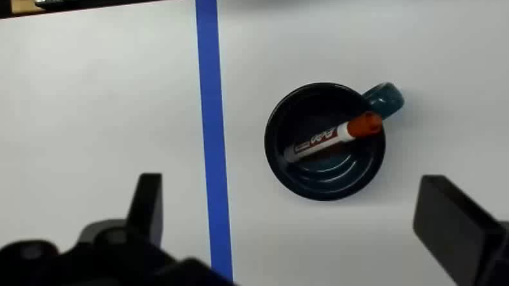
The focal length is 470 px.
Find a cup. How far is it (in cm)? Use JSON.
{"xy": [329, 175], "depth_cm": 44.3}
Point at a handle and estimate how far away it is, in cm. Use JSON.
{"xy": [384, 96], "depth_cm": 41.2}
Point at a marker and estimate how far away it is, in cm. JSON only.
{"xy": [363, 127], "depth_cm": 38.7}
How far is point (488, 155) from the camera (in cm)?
47.6
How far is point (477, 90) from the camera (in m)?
0.472
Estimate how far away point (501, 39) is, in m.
0.464
